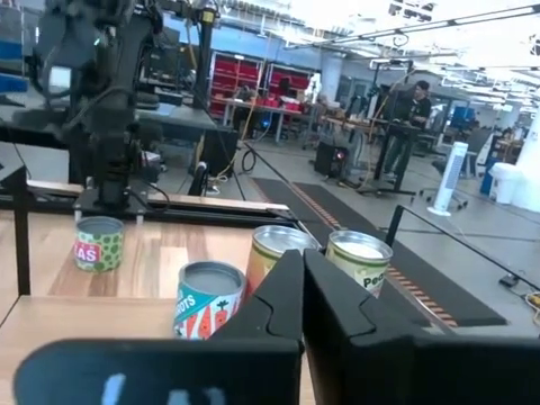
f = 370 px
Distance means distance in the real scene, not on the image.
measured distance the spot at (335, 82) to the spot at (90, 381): 574cm.
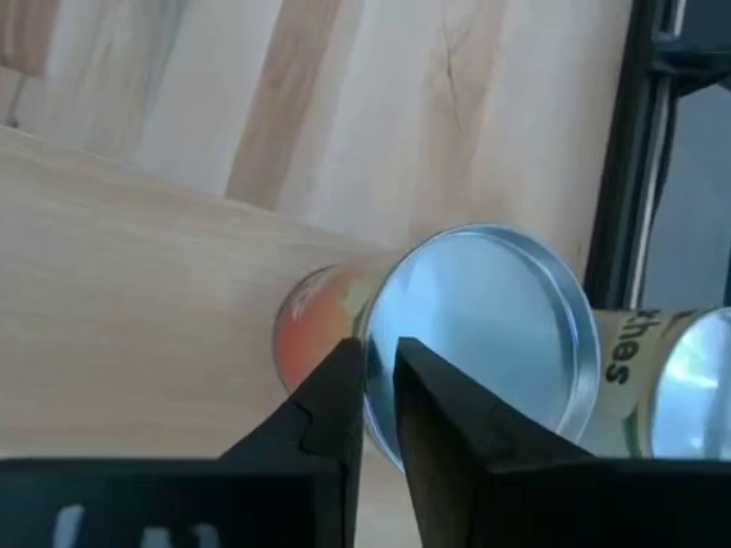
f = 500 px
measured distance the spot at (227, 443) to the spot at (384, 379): 11cm.
